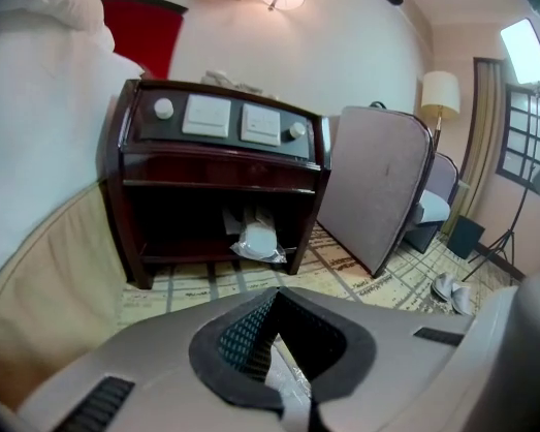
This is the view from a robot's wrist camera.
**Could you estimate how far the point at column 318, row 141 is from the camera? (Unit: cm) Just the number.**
37.2

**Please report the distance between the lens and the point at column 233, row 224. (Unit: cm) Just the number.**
53.3

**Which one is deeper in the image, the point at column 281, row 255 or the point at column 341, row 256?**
point at column 341, row 256

